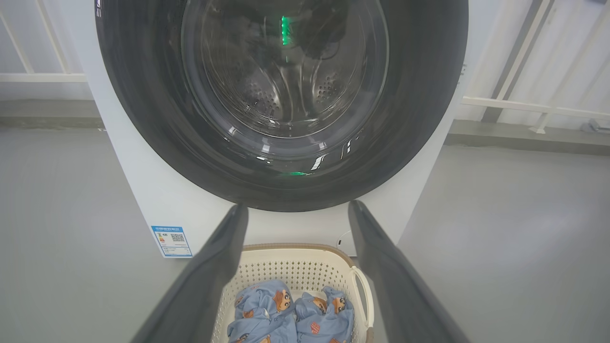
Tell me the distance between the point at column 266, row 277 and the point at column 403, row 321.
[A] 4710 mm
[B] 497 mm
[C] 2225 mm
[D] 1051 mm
B
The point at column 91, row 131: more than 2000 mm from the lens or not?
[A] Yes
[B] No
B
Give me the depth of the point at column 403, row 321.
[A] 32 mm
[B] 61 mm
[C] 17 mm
B
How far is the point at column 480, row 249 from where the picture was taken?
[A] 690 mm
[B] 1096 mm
A
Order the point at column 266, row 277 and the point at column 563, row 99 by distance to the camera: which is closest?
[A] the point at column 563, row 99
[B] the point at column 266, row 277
B
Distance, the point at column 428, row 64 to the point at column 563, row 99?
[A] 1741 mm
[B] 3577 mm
A
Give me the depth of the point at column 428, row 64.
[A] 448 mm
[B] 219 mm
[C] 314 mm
C
